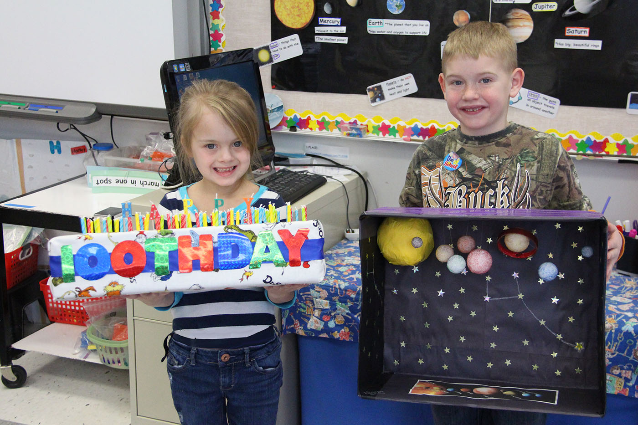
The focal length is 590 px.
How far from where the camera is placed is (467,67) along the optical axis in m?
1.15

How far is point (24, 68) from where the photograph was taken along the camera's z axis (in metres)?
2.20

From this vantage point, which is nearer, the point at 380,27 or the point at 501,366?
the point at 501,366

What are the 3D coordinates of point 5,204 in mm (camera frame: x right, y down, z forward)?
(-941, -23, 1758)

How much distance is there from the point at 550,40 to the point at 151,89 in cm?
131

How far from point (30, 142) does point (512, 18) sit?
5.93 feet

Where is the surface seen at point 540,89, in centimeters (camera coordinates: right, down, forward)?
(65, -36, 172)

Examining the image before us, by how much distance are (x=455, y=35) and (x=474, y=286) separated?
0.51 m

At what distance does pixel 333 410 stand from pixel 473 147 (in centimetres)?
81

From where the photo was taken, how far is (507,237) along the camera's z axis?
41.4 inches

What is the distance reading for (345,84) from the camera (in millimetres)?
1912

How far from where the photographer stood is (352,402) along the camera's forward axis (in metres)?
1.56

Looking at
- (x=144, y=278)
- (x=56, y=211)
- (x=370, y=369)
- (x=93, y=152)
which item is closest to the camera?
(x=144, y=278)

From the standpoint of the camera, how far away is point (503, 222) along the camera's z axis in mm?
1076

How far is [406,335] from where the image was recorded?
115 centimetres

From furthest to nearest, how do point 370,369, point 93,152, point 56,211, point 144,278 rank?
point 93,152 → point 56,211 → point 370,369 → point 144,278

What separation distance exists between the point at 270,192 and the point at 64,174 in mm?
1477

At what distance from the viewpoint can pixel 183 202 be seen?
1090 millimetres

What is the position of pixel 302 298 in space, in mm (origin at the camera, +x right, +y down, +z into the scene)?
(-41, 219, 1494)

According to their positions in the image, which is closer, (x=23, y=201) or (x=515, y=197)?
(x=515, y=197)

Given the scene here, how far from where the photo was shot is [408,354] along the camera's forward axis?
115 centimetres

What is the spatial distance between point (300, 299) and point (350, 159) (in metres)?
0.65

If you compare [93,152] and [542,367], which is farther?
[93,152]
